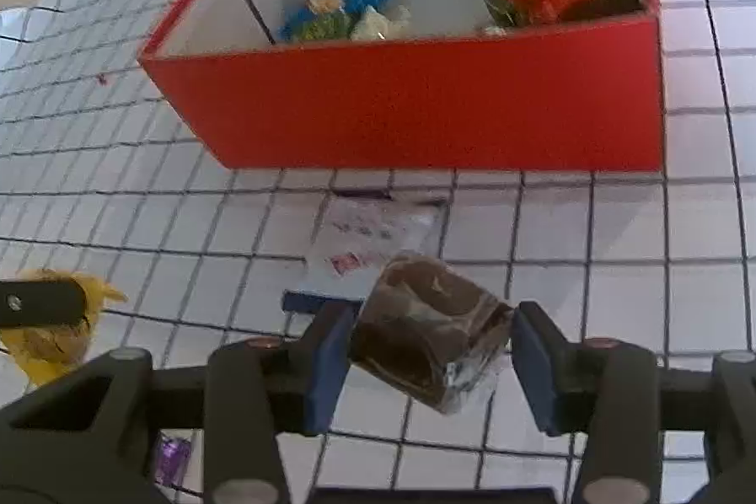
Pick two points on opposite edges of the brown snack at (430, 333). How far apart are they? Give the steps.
Physical size ≈ 3.0 cm
Endpoints: (398, 389), (463, 277)
Size in the image = √((463 − 398)² + (389 − 277)²) = 129 px
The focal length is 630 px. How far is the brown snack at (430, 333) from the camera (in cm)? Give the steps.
Depth = focal length × physical size ÷ size in the image = 630 × 3.0 ÷ 129 = 14.7 cm
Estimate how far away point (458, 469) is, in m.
0.252
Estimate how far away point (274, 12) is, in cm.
45.2
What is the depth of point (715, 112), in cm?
32.7
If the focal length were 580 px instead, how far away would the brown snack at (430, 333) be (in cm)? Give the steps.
Depth = focal length × physical size ÷ size in the image = 580 × 3.0 ÷ 129 = 13.5 cm
